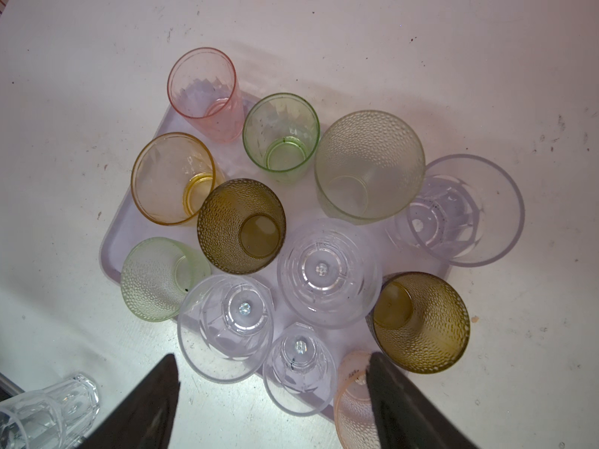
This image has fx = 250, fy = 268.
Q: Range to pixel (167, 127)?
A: 328 millimeters.
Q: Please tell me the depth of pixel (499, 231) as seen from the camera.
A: 223 millimeters.
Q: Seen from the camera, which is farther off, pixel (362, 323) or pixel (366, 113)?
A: Pixel (362, 323).
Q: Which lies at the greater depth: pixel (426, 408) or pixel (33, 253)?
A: Pixel (33, 253).
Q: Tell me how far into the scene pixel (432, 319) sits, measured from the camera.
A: 255 millimeters.
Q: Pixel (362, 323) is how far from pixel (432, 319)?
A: 69 millimeters.
